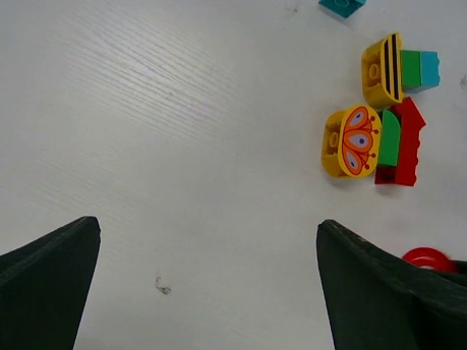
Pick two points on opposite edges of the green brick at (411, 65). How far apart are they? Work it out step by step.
Actual size ~ 3.4 cm
Opposite edges: (411, 51), (411, 89)
Size in pixels = 89 - 51 = 38 px
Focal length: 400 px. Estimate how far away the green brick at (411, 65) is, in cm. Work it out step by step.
Depth = focal length * actual size / size in pixels = 400 * 3.4 / 38 = 35.8 cm
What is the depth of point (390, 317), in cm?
8.4
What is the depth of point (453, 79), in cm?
39.6
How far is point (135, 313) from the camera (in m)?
0.33
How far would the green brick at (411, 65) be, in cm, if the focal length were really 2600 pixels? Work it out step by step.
Depth = focal length * actual size / size in pixels = 2600 * 3.4 / 38 = 232.6 cm
